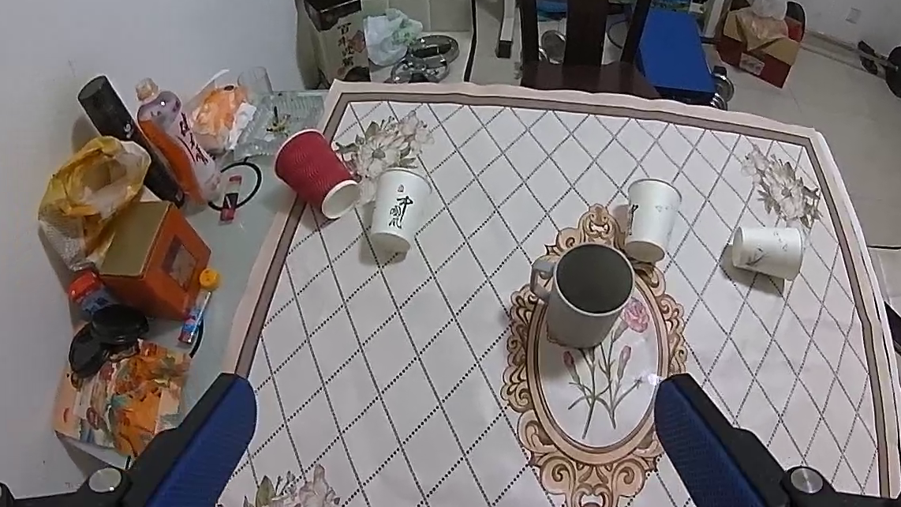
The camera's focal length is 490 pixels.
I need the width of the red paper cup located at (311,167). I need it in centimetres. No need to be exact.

7 cm

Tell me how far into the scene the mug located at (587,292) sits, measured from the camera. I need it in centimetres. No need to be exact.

49 cm

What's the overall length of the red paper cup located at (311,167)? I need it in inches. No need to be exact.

5 in

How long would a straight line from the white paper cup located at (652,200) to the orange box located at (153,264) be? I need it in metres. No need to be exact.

0.61 m

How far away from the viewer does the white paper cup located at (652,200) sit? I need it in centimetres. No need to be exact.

56 cm

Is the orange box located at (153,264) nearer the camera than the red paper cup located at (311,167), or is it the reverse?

The orange box

